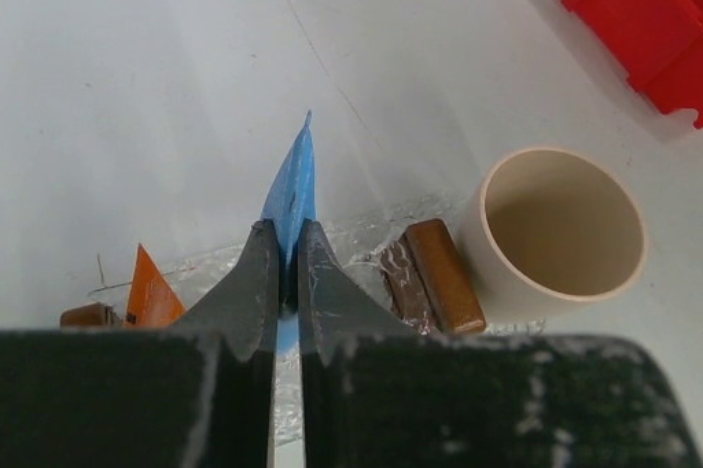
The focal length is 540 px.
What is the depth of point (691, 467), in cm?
3.1
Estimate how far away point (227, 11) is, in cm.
44.0
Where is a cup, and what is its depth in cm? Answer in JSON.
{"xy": [554, 232], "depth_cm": 29.9}
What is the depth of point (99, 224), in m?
0.35
